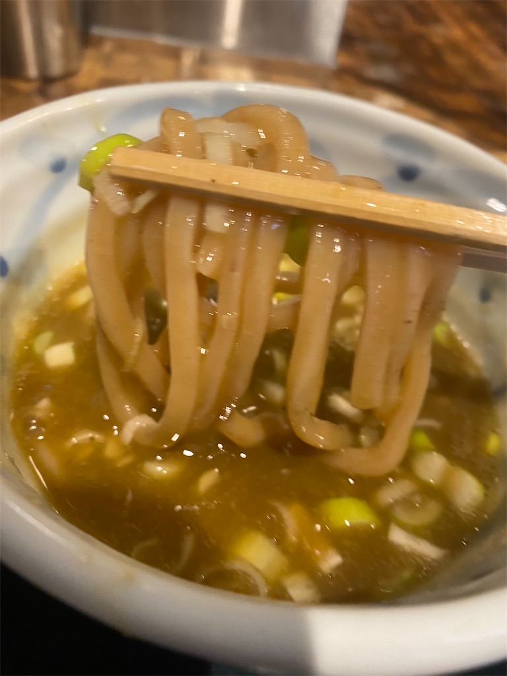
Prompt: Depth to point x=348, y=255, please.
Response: ~15.8 cm.

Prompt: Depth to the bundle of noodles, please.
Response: ~16.2 cm.

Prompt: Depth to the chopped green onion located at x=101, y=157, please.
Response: ~16.0 cm.

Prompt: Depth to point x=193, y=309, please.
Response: ~16.1 cm.

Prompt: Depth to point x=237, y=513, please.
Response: ~17.6 cm.

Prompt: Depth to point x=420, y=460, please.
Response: ~19.3 cm.

